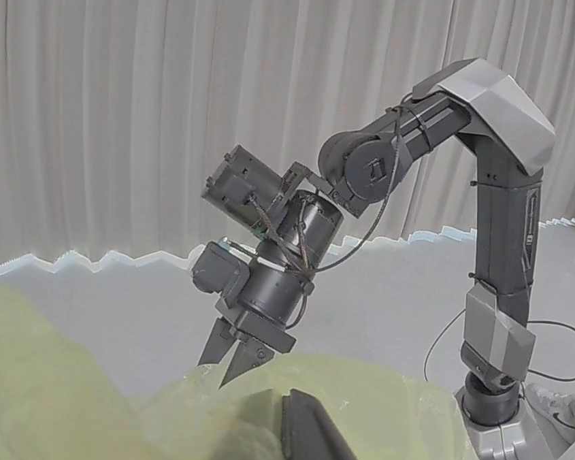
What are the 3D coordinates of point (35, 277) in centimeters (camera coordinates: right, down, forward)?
(-100.7, 19.8, 121.5)

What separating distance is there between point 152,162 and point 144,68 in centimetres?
35.7

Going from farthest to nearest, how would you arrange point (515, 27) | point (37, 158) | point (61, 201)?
point (515, 27)
point (61, 201)
point (37, 158)

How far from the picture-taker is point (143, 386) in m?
0.914

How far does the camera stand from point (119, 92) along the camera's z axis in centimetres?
113.1

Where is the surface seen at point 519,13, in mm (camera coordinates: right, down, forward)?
(1184, -1076, 1411)

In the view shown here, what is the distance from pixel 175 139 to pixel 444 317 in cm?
133.2

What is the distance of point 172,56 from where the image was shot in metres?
1.150

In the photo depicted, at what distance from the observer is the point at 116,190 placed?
1290 mm

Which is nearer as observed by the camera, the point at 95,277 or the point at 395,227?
the point at 95,277

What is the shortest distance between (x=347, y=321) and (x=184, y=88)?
1085mm

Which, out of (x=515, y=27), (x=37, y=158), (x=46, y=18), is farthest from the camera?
(x=515, y=27)

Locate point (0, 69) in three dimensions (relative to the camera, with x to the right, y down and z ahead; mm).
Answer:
(-1001, -554, 937)

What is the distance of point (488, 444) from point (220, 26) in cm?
139.3

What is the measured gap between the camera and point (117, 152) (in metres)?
1.223

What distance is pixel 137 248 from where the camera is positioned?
141.6 cm

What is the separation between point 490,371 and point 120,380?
929 mm

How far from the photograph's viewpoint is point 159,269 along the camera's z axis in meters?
1.444

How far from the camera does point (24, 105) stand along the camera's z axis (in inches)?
39.00

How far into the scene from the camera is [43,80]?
1012mm

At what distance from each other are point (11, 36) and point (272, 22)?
3.087 ft

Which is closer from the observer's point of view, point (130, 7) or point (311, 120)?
point (130, 7)

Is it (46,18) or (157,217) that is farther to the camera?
(157,217)
